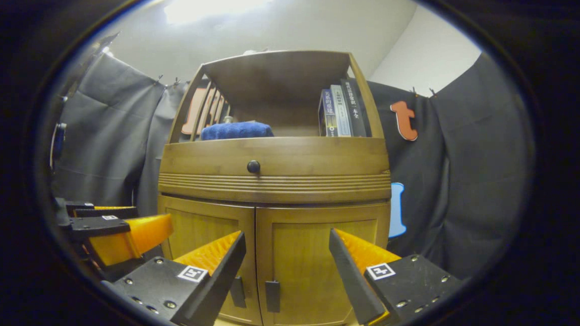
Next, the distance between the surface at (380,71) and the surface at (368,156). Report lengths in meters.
~2.788 meters

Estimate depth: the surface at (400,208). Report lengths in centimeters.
~64.9 centimeters

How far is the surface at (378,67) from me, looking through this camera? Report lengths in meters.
~2.078 meters

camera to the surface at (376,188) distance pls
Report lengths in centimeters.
~27.6 centimeters

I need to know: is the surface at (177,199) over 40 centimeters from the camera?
no

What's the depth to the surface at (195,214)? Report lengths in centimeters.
~27.7 centimeters

